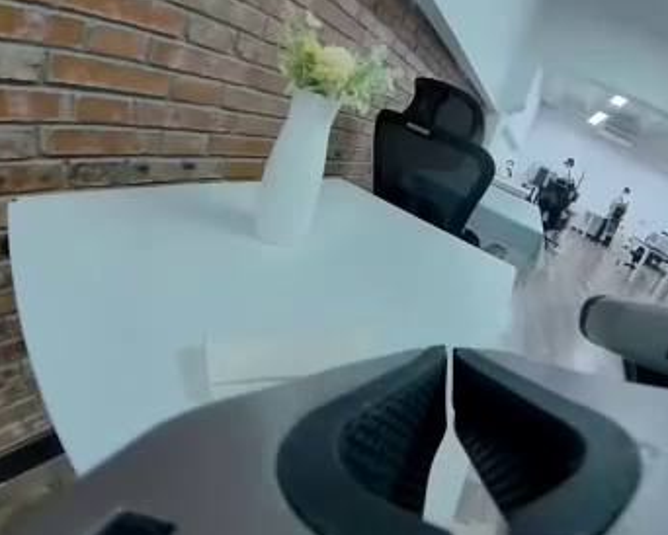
Need depth of the spot at (x=217, y=43) from the camera. (in m) Roughly is fine. about 0.55 m
Need depth of the spot at (x=563, y=190) from the camera. (in m) Roughly is fine. about 3.38 m
Need depth of the spot at (x=608, y=145) from the camera. (in m) Roughly is fine. about 3.04 m
